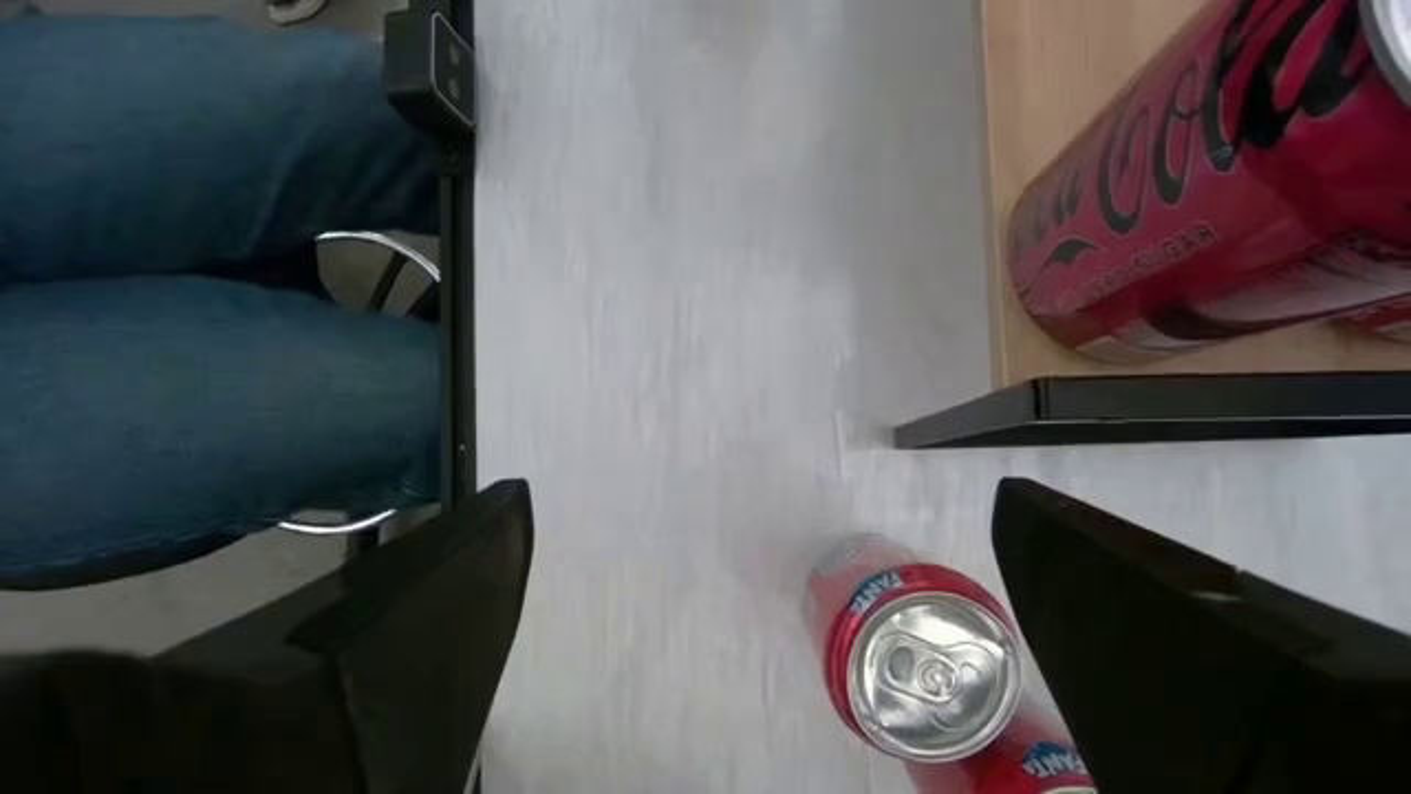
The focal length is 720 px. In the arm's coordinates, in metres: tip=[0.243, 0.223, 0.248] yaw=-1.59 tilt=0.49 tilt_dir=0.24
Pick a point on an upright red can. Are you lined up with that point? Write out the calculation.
Upright red can: at (931, 667)
Spot straight below the gripper: (793, 491)
Offset right in the picture ≈ 0.044 m
Offset up in the picture ≈ -0.053 m
Picture right, in the arm's axes = (cos(yaw), sin(yaw)) = (cos(-1.59), sin(-1.59)) = (-0.019, -1.000)
Picture up, in the arm's axes = (-sin(yaw), cos(yaw)) = (1.000, -0.019)
Move = offset right × picture right + offset up × picture up = 0.044 × (-0.019, -1.000) + (-0.053) × (1.000, -0.019) = (-0.054, -0.043) m
New position = tip + move = (0.243, 0.223) + (-0.054, -0.043) = (0.189, 0.180) m
Distance to move = √((-0.054)² + (-0.043)²) = 0.069 m
Lined up (within 0.02 m)? 0.069 ≥ 0.02, so no
